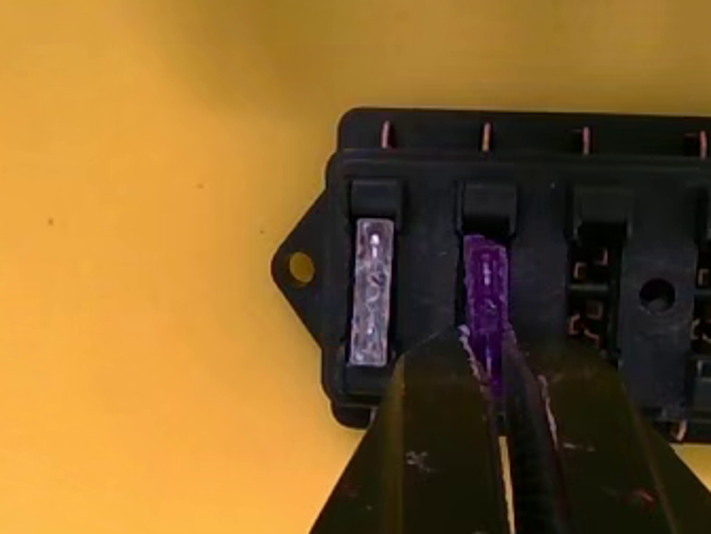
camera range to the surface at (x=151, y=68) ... 13.5 centimeters
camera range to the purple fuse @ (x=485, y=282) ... 10.6 centimeters
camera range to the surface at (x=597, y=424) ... 7.1 centimeters
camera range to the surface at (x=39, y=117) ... 13.8 centimeters
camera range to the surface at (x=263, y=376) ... 13.5 centimeters
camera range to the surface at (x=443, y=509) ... 6.3 centimeters
